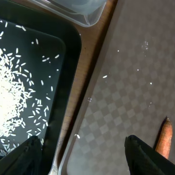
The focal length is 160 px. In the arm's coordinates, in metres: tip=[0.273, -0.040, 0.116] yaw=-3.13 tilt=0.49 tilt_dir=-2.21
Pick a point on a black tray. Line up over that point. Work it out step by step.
Black tray: at (66, 48)
Where the gripper would land: (53, 106)
Error right in the picture ≈ 0.018 m
Error up in the picture ≈ 0.077 m
Picture right, in the arm's axes = (cos(yaw), sin(yaw)) = (cos(-3.13), sin(-3.13)) = (-1.000, -0.012)
Picture up, in the arm's axes = (-sin(yaw), cos(yaw)) = (0.012, -1.000)
Move = error right * picture right + error up * picture up = 0.018 * (-1.000, -0.012) + 0.077 * (0.012, -1.000) = (-0.017, -0.077) m
Goal = tip + move = (0.273, -0.040) + (-0.017, -0.077) = (0.256, -0.117) m
Distance to move = sqrt((-0.017)^2 + (-0.077)^2) = 0.079 m
Lined up to begin with (within 0.02 m)? 0.079 >= 0.02, so no
